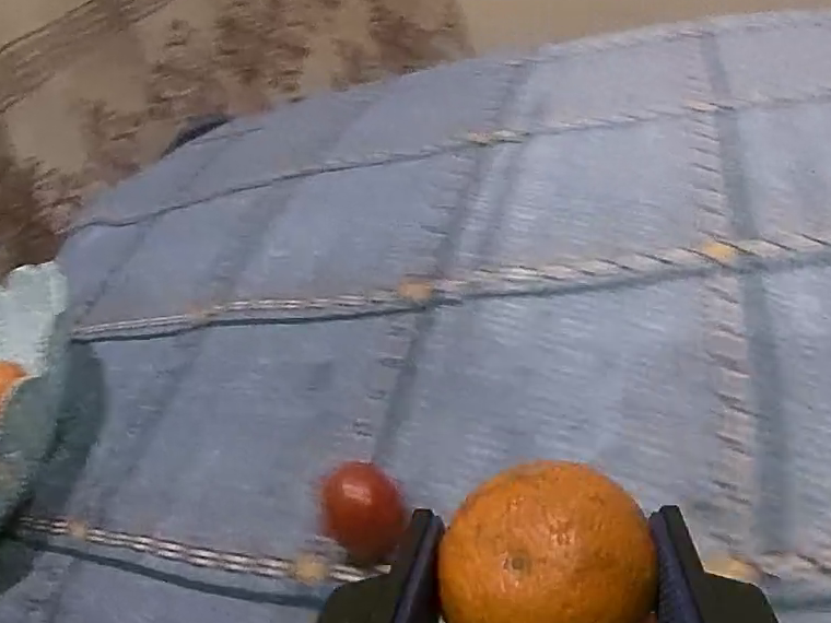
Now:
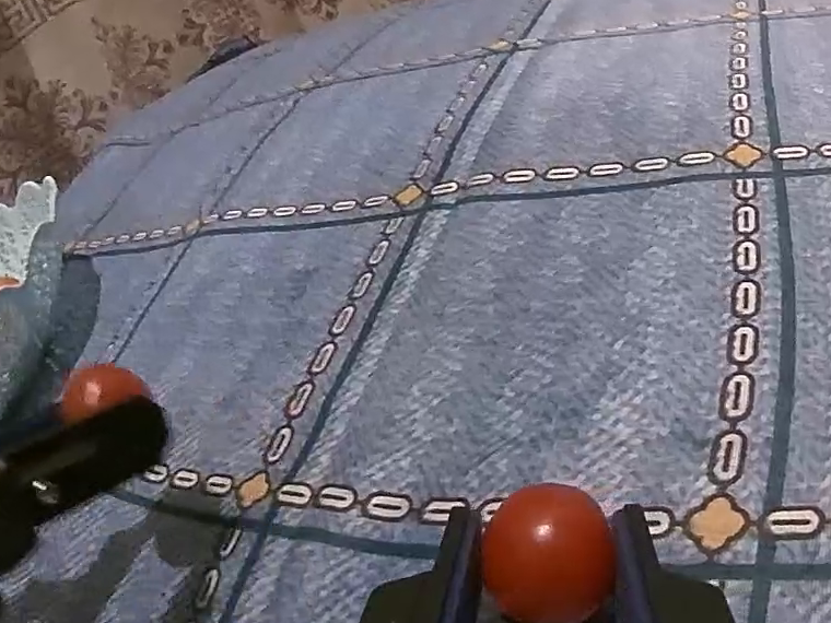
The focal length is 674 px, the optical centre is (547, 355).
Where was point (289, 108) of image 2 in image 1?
[277, 196]
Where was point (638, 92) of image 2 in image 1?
[614, 188]
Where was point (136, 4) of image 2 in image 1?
[106, 78]
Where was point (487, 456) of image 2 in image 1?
hidden
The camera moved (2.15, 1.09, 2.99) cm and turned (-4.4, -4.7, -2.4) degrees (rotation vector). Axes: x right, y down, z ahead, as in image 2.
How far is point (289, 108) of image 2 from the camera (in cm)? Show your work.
Same point in image 1: (277, 196)
Lens distortion: too large to triangulate
Depth ≈ 34.9 cm
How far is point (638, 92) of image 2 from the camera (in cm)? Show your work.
Same point in image 1: (614, 188)
Lens distortion: too large to triangulate
Depth ≈ 25.6 cm
